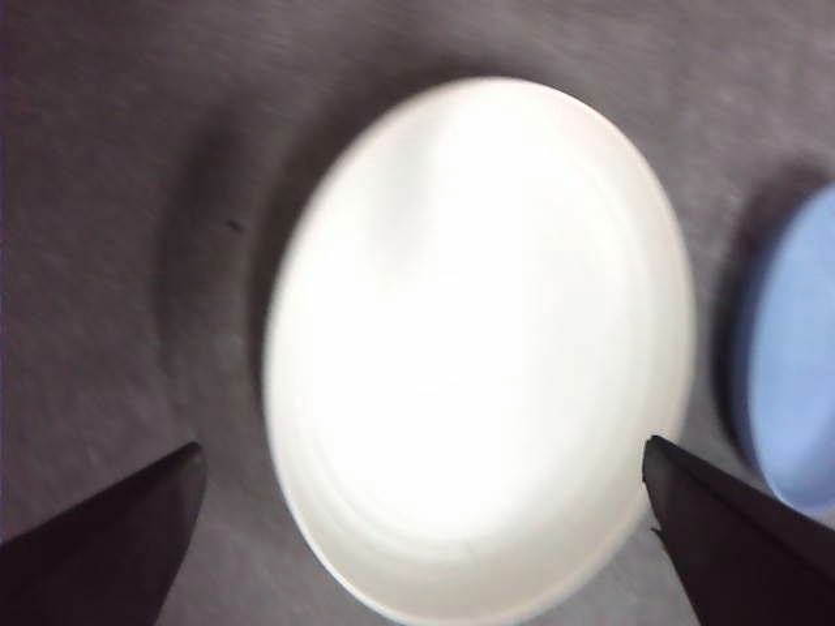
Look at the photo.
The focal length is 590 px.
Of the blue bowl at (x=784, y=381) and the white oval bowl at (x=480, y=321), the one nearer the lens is the white oval bowl.
